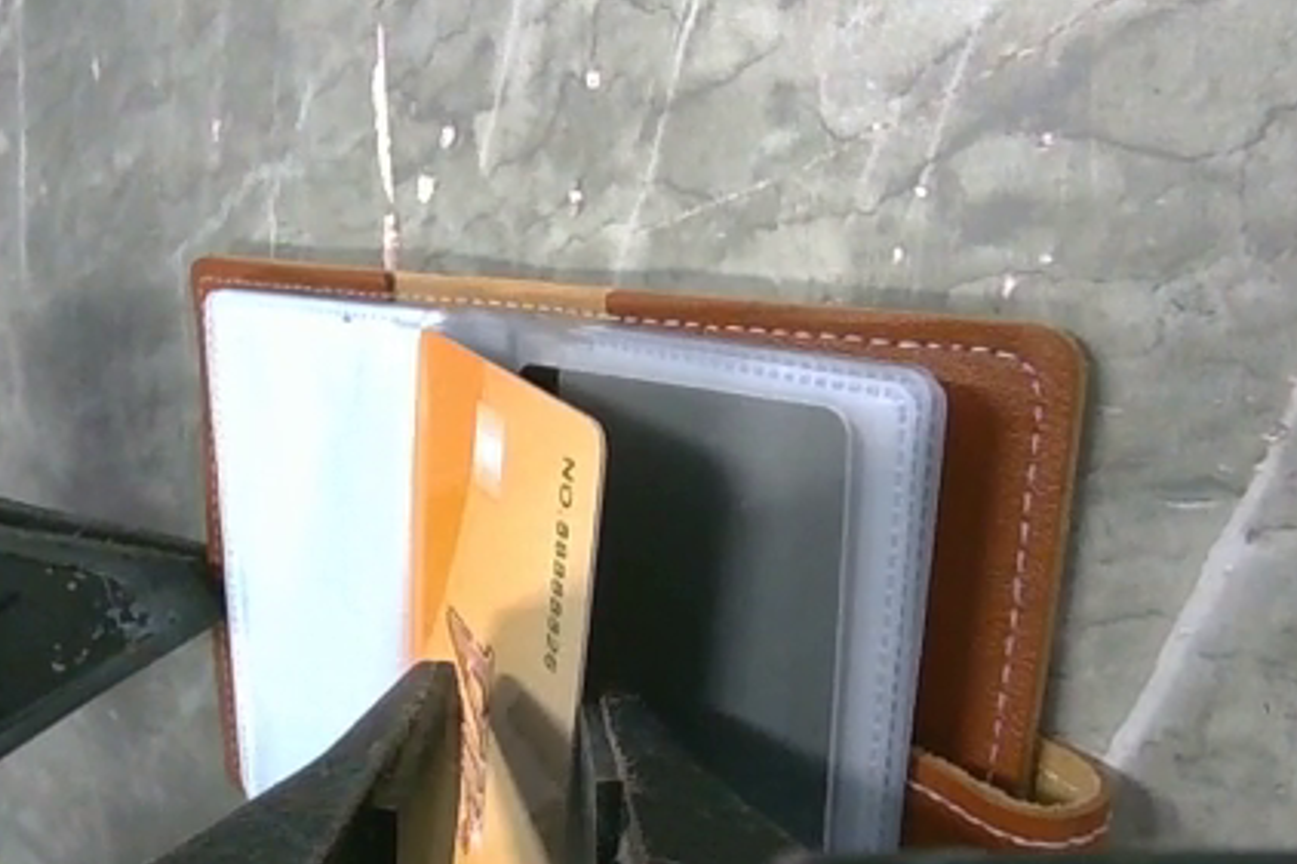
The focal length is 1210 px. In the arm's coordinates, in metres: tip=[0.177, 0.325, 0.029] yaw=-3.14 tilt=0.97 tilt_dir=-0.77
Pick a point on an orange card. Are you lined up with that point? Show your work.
Orange card: at (505, 459)
Spot straight below the gripper: (541, 687)
Gap right in the image ≈ -0.003 m
Gap up in the image ≈ 0.028 m
Image right, in the arm's axes = (cos(yaw), sin(yaw)) = (cos(-3.14), sin(-3.14)) = (-1.000, -0.002)
Image up, in the arm's axes = (-sin(yaw), cos(yaw)) = (0.002, -1.000)
Move = gap right * image right + gap up * image up = -0.003 * (-1.000, -0.002) + 0.028 * (0.002, -1.000) = (0.003, -0.028) m
Goal = tip + move = (0.177, 0.325) + (0.003, -0.028) = (0.180, 0.297) m
Distance to move = sqrt(0.003^2 + (-0.028)^2) = 0.028 m
Lined up (within 0.02 m)? 0.028 >= 0.02, so no
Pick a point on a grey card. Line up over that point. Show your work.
Grey card: at (723, 515)
Spot straight below the gripper: (541, 687)
Gap right in the image ≈ 0.023 m
Gap up in the image ≈ 0.025 m
Image right, in the arm's axes = (cos(yaw), sin(yaw)) = (cos(-3.14), sin(-3.14)) = (-1.000, -0.002)
Image up, in the arm's axes = (-sin(yaw), cos(yaw)) = (0.002, -1.000)
Move = gap right * image right + gap up * image up = 0.023 * (-1.000, -0.002) + 0.025 * (0.002, -1.000) = (-0.023, -0.025) m
Goal = tip + move = (0.177, 0.325) + (-0.023, -0.025) = (0.154, 0.300) m
Distance to move = sqrt((-0.023)^2 + (-0.025)^2) = 0.034 m
Already lined up (within 0.02 m)? 0.034 >= 0.02, so no
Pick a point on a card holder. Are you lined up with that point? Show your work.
Card holder: at (991, 782)
Spot straight below the gripper: (541, 687)
Gap right in the image ≈ 0.051 m
Gap up in the image ≈ 0.000 m
Image right, in the arm's axes = (cos(yaw), sin(yaw)) = (cos(-3.14), sin(-3.14)) = (-1.000, -0.002)
Image up, in the arm's axes = (-sin(yaw), cos(yaw)) = (0.002, -1.000)
Move = gap right * image right + gap up * image up = 0.051 * (-1.000, -0.002) + 0.000 * (0.002, -1.000) = (-0.051, 0.000) m
Goal = tip + move = (0.177, 0.325) + (-0.051, 0.000) = (0.126, 0.325) m
Distance to move = sqrt((-0.051)^2 + 0.000^2) = 0.051 m
Lined up (within 0.02 m)? 0.051 >= 0.02, so no
